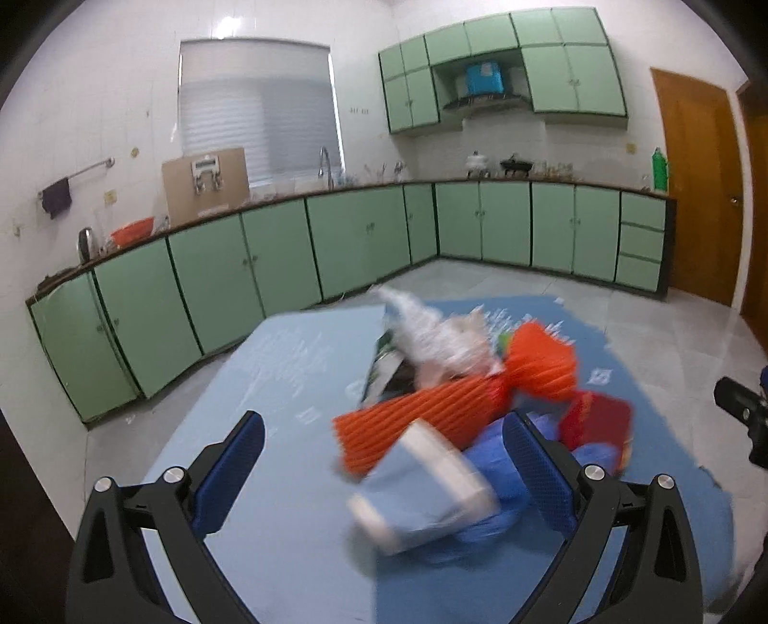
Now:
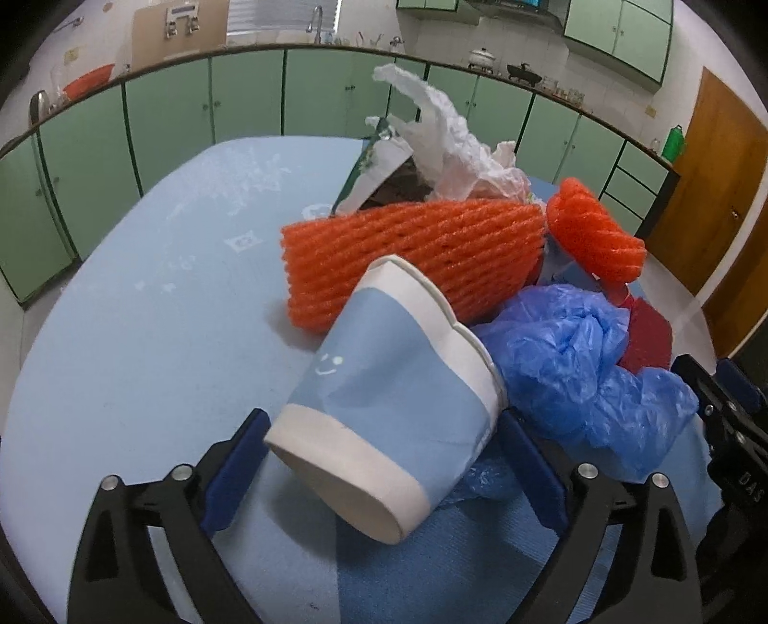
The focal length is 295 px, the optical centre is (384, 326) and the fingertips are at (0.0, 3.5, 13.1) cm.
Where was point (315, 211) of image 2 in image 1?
[355, 387]
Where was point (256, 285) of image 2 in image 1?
[323, 448]
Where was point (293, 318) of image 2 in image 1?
[348, 467]
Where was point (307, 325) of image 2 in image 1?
[358, 471]
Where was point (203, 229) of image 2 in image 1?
[277, 407]
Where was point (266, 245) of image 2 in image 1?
[324, 416]
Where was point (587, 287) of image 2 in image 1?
[537, 409]
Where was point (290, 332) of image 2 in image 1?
[349, 476]
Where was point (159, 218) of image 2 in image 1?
[238, 396]
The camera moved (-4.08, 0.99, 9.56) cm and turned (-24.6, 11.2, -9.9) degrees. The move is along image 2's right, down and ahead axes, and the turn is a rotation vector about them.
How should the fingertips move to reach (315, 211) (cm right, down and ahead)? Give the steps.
In image 1: (355, 387)
Lens distortion: too large to triangulate
Depth by eye ≈ 22.6 cm
Right of the camera ≈ -5.7 cm
Down from the camera ≈ -9.5 cm
From the fingertips = (right, down, depth) - fingertips = (-5.7, -9.5, 22.6) - (0.0, 3.5, 13.1) = (-5.7, -13.0, 9.5) cm
Is that point where the fingertips would close? no
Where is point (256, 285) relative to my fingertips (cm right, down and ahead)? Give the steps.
In image 1: (323, 448)
Lens distortion: too large to triangulate
Depth by eye ≈ 16.5 cm
Right of the camera ≈ -7.7 cm
Down from the camera ≈ -2.5 cm
From the fingertips = (right, down, depth) - fingertips = (-7.7, -2.5, 16.5) - (0.0, 3.5, 13.1) = (-7.7, -6.0, 3.4) cm
Is that point where the fingertips would close? no
